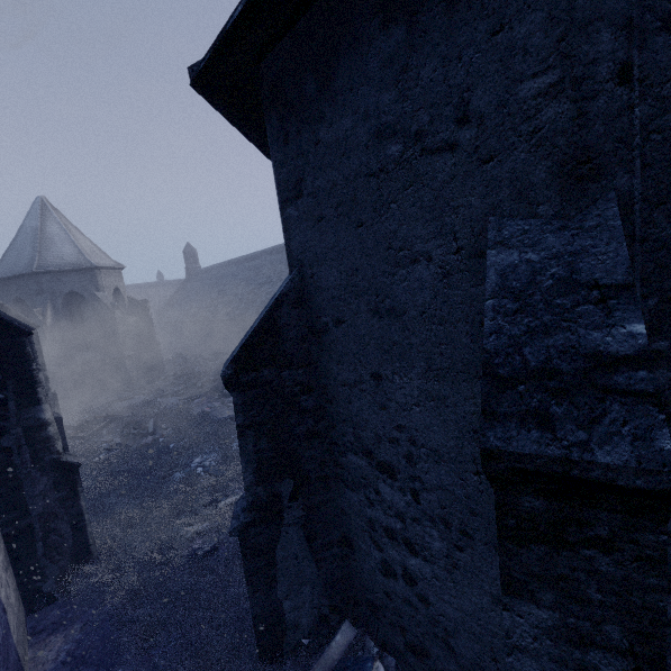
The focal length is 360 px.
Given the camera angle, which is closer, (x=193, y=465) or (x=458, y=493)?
(x=458, y=493)

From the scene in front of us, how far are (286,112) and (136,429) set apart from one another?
14.3 m

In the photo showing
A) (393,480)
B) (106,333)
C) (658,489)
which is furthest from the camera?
(106,333)

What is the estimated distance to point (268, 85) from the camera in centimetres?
391

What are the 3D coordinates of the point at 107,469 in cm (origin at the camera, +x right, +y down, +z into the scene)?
(-698, 409, 1107)

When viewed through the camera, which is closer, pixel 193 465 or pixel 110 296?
pixel 193 465

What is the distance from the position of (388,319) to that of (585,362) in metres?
1.81

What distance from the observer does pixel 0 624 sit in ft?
14.7

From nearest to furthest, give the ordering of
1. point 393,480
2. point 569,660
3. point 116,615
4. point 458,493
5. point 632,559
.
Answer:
point 632,559 < point 569,660 < point 458,493 < point 393,480 < point 116,615

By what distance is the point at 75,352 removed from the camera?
67.6 feet

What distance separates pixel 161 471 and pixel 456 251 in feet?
35.4

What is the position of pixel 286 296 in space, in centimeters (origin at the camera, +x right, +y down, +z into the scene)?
(-56, -45, 409)

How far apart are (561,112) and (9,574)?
899 centimetres

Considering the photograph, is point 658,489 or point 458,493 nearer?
point 658,489

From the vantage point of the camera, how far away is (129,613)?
18.7ft

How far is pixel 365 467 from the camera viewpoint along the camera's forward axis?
13.1ft

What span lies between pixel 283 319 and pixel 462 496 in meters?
2.50

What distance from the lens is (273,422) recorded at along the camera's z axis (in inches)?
165

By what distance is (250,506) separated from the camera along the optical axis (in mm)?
4251

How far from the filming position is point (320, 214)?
12.1 ft

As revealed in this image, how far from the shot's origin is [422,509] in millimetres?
3486

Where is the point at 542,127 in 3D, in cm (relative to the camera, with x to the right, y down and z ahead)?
(122, -122, 210)

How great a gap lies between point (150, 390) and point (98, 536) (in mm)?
14675
